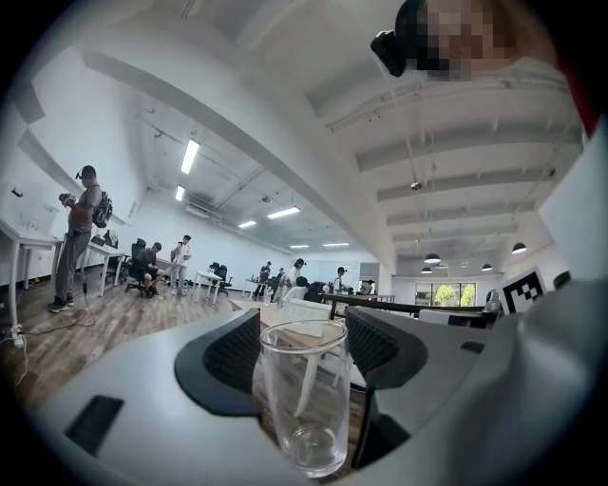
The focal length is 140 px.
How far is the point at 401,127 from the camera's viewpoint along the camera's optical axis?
69.99 inches

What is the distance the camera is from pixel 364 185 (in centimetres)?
315.3

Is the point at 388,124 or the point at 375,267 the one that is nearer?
the point at 388,124

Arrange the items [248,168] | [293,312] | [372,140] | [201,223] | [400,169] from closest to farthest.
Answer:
[293,312] < [372,140] < [400,169] < [248,168] < [201,223]

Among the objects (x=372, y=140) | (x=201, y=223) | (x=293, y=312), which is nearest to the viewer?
(x=293, y=312)

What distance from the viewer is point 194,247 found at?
511.5cm

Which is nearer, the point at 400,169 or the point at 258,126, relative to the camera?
the point at 258,126

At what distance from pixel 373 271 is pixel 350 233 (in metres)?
3.843

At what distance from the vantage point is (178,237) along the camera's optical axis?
4.661 metres

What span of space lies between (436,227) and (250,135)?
6537mm

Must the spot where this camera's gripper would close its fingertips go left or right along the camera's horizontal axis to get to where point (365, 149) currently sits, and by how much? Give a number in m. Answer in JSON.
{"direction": "right", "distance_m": 1.231}

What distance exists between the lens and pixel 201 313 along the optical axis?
250.5 centimetres

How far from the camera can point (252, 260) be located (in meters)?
6.811

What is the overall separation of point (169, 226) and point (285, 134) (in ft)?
19.504

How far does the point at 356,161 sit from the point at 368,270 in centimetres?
449.2

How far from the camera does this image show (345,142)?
2.380 m

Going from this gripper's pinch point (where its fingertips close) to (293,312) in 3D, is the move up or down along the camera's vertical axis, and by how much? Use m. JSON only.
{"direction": "down", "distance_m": 0.485}

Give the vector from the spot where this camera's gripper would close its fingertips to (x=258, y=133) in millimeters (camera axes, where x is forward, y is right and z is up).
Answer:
(960, -395, 986)

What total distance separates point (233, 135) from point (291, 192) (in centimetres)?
339.8

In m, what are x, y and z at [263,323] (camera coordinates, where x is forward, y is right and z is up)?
(1.020, -0.310, -0.672)

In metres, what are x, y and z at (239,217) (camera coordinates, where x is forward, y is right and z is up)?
(6.248, -2.889, 0.964)

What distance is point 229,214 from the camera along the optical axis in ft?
19.662

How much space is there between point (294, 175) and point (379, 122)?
188.9 cm

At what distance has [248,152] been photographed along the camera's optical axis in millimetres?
1184

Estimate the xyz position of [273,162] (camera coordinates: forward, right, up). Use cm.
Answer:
(128.9, -28.9, 74.3)

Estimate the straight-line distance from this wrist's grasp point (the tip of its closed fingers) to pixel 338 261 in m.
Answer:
6.520

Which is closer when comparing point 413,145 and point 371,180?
point 413,145
